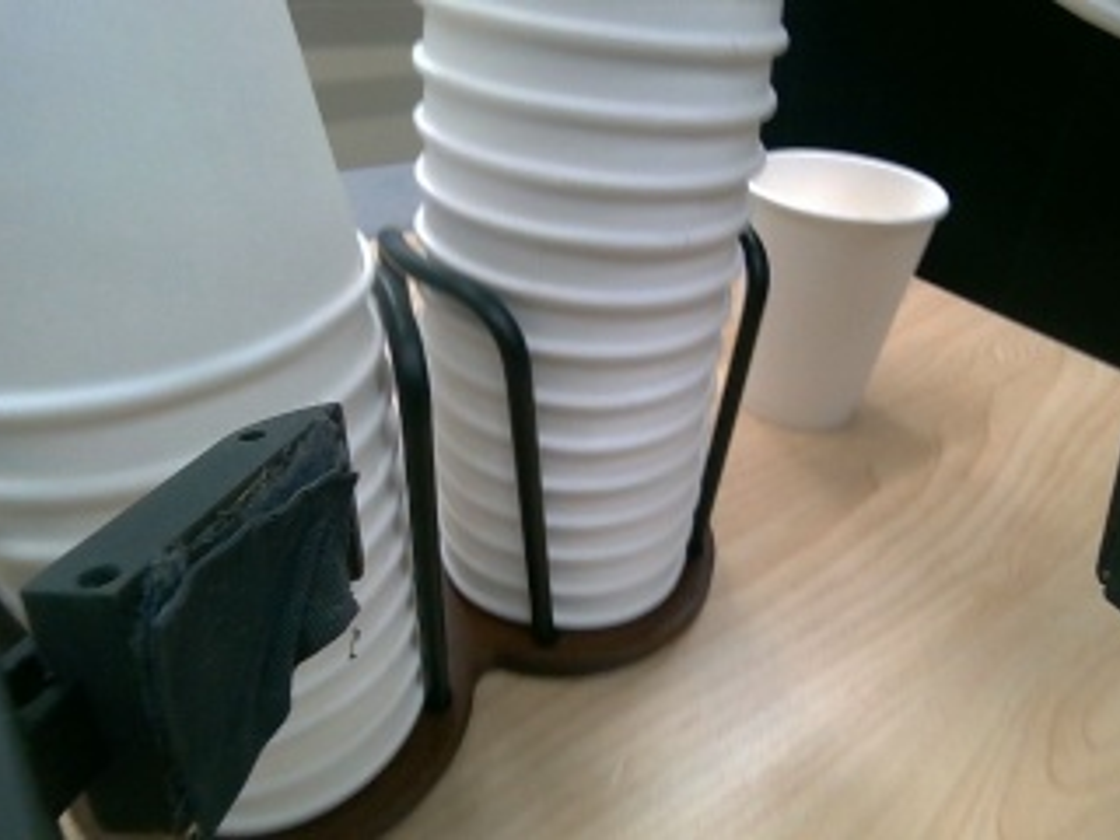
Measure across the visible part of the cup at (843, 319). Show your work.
Actual size ≈ 12.7 cm
Opposite edges: (839, 423), (852, 154)
Size in the image = √((852 - 839)² + (423 - 154)²) = 269 px
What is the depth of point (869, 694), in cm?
24.3
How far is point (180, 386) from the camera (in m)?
0.12
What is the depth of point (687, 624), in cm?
25.6
